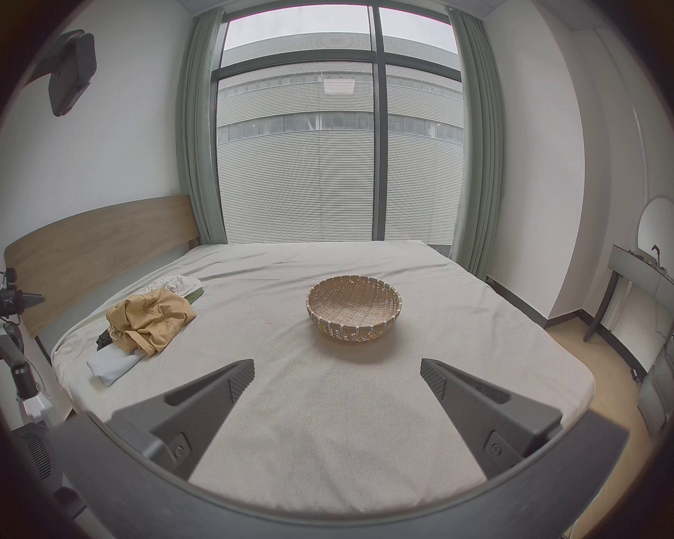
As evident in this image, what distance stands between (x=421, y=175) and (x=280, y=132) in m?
1.209

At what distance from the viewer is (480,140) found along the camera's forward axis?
3.381ft

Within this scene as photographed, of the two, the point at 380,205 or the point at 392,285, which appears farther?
the point at 380,205

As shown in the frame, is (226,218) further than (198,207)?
Yes

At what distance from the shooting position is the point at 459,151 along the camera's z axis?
1182 millimetres

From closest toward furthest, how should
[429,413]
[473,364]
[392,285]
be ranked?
[429,413] → [473,364] → [392,285]

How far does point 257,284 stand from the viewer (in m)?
0.759

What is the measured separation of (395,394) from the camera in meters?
0.312

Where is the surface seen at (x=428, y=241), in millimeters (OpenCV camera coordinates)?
(820, -249, 1503)

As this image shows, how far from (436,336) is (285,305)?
496mm

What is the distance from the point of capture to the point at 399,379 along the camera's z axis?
34.5 cm

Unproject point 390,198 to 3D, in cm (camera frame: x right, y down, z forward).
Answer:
(43.8, -57.5, 137.6)

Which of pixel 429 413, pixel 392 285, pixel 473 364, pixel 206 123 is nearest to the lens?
pixel 429 413

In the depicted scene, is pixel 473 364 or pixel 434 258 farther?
pixel 434 258

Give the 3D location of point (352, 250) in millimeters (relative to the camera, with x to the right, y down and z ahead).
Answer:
(108, -131, 1210)

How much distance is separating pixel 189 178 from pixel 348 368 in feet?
5.928

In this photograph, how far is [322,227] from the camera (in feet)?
5.128

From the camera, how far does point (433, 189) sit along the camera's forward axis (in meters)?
1.328

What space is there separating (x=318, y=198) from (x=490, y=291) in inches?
53.57

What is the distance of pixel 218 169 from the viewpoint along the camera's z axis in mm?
1325

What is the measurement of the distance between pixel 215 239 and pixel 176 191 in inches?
22.63

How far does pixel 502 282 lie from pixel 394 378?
161.1cm

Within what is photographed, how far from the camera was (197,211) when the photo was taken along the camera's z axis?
4.259ft
